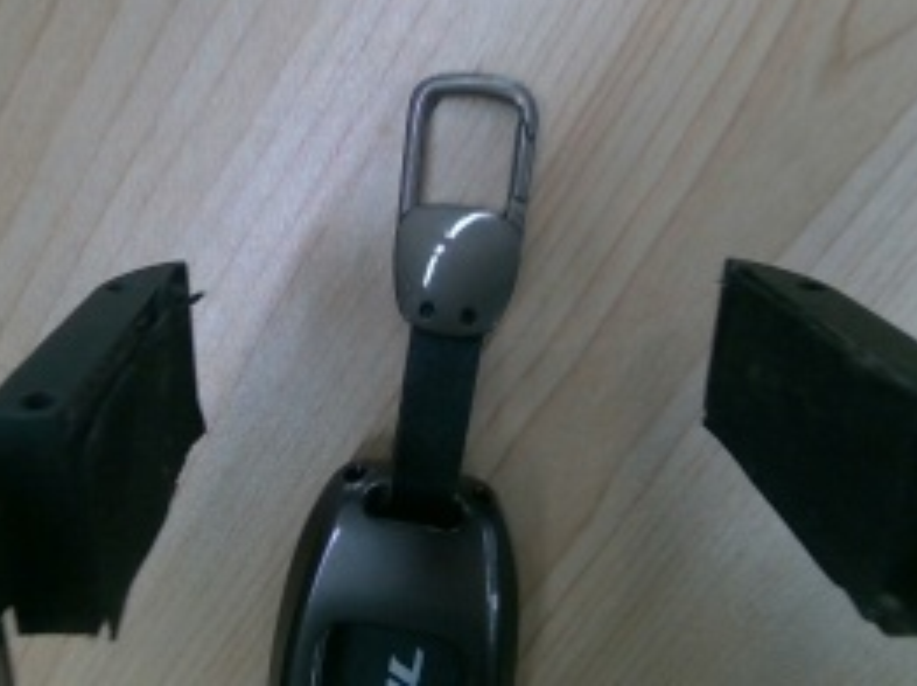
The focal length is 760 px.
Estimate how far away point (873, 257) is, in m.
0.124
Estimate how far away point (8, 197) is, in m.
0.142
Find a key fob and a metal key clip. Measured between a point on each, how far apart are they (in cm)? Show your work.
Key fob: at (400, 589), depth: about 12.7 cm
Metal key clip: at (456, 257), depth: about 12.0 cm
Offset across the image: about 5.7 cm
Depth offset = 12.7 - 12.0 = 0.7 cm
Distance = sqrt(offset across the image^2 + depth offset^2) = sqrt(5.7^2 + 0.7^2) = 5.7 cm
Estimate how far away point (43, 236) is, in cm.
14.2
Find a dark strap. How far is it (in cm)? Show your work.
Pixel: (439, 376)
Edges: (419, 521), (445, 337)
Size in the image = sqrt((445 - 419)^2 + (521 - 337)^2) = 186 px
Physical size: about 3.2 cm
Distance from the camera = focal length * physical size / size in the image = 760 * 3.2 / 186 = 13.1 cm
